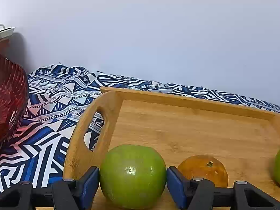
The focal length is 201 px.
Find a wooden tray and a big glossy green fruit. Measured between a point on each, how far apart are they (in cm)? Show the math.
Wooden tray: pixel (202, 124), depth ≈ 31.0 cm
Big glossy green fruit: pixel (133, 176), depth ≈ 13.3 cm
Gap across the image ≈ 11.6 cm
Depth gap = 31.0 - 13.3 = 17.7 cm
Straight-line distance = sqrt(gap across the image^2 + depth gap^2) = sqrt(11.6^2 + 17.7^2) = 21.2 cm
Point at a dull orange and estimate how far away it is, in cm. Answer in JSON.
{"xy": [204, 168], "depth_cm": 16.3}
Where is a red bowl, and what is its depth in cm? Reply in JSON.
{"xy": [6, 86], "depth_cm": 28.0}
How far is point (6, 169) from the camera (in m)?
0.208
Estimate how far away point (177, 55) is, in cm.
51.7
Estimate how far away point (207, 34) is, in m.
0.477
